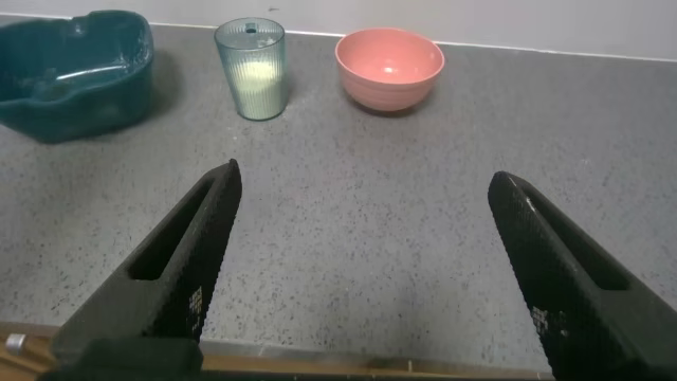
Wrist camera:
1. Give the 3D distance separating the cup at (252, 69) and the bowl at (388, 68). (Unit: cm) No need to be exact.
22cm
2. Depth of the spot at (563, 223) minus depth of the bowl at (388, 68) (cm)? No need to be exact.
-44cm
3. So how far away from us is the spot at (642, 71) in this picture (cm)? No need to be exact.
60cm
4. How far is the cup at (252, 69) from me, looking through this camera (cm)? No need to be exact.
41cm
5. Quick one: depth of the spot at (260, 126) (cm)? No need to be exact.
47cm
